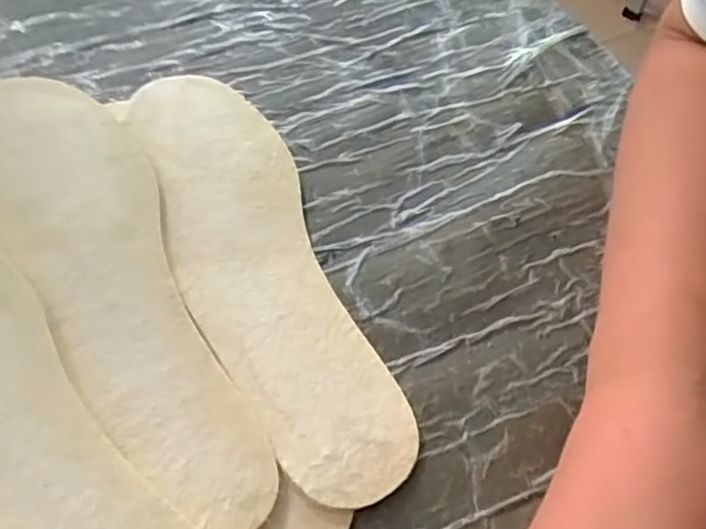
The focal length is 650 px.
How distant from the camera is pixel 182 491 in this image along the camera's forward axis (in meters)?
0.253

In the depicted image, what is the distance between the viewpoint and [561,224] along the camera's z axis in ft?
1.170

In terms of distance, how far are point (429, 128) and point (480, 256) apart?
9.5cm

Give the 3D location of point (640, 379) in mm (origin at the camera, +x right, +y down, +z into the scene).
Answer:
(100, 40, 226)

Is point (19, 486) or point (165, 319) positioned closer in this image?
point (19, 486)

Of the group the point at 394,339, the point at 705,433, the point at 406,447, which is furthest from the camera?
the point at 394,339

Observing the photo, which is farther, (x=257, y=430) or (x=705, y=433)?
(x=257, y=430)

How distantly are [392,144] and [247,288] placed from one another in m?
0.131

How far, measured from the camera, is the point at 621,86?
40.9 cm

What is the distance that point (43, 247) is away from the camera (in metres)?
0.298

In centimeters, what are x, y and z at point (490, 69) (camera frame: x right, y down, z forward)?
(8.8, -12.5, 41.9)

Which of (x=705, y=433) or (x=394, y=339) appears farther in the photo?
(x=394, y=339)

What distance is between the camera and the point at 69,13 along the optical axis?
43.9 cm

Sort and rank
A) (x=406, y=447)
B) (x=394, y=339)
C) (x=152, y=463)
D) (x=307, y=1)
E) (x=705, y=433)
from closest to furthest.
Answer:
(x=705, y=433)
(x=152, y=463)
(x=406, y=447)
(x=394, y=339)
(x=307, y=1)

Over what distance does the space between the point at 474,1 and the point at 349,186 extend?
0.607 feet

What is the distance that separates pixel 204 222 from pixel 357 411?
0.127 m

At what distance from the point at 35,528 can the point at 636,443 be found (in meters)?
0.203

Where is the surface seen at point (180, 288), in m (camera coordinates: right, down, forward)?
(-0.082, 0.011, 0.310)

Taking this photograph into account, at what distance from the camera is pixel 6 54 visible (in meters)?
0.415

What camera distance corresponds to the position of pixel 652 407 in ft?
0.717

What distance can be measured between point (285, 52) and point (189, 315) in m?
0.203

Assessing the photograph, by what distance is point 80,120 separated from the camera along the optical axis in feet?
1.149

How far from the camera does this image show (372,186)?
37.1 centimetres
